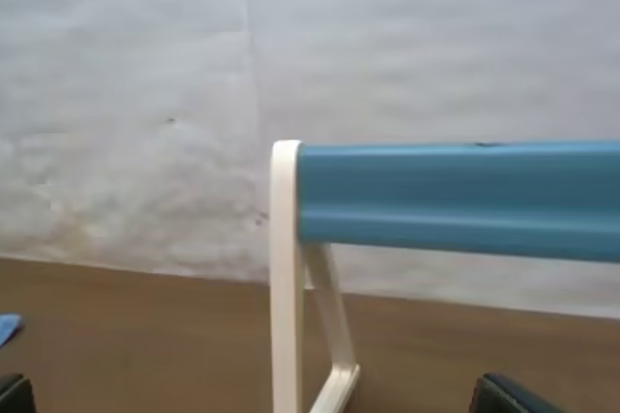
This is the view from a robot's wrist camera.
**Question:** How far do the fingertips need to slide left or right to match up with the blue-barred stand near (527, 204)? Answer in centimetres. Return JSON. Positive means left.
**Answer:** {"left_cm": -16.4}

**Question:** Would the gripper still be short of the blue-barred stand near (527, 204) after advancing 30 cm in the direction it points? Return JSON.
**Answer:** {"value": false}

